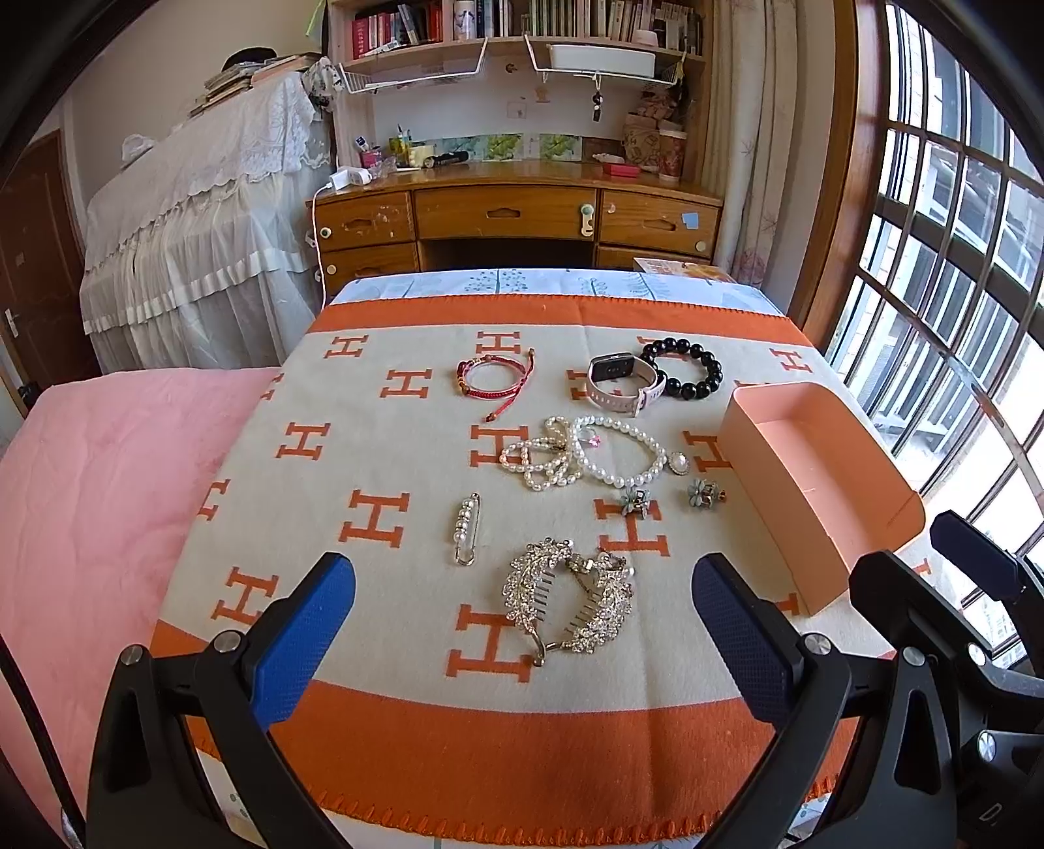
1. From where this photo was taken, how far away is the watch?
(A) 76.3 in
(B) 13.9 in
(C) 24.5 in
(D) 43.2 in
(B)
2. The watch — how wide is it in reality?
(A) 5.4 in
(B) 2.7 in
(B)
